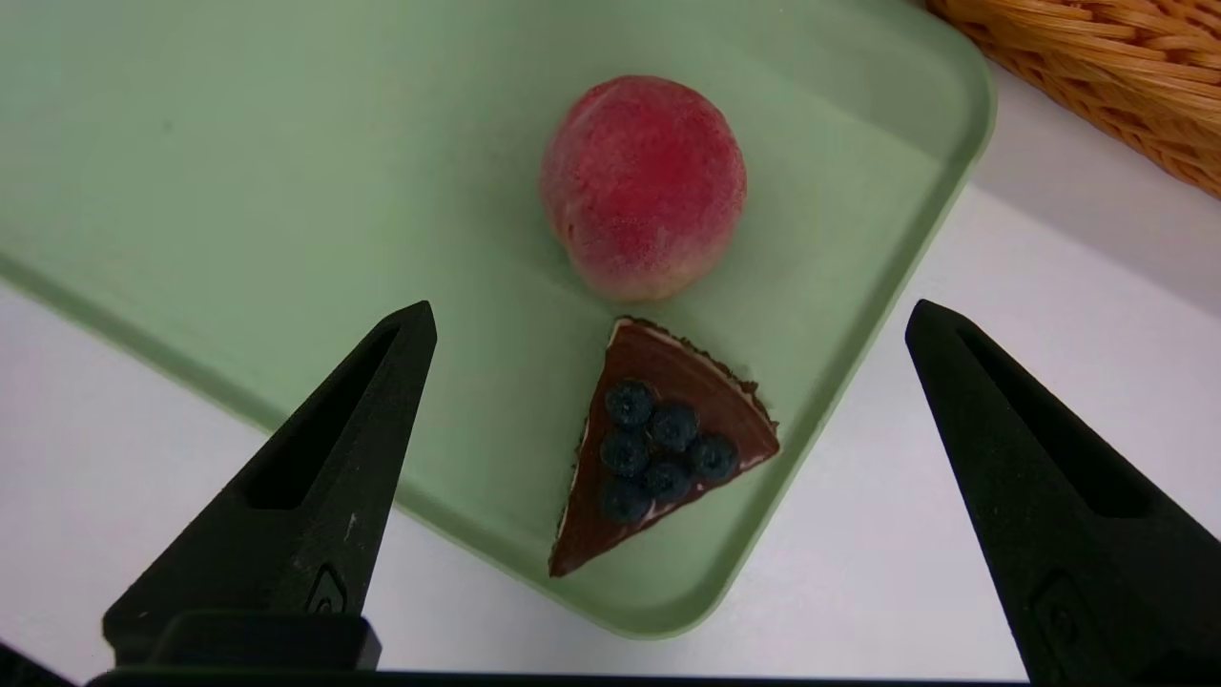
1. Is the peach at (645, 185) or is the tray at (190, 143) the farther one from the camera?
tray
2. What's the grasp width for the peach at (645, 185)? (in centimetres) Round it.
6
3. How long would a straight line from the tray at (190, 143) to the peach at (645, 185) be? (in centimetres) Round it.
20
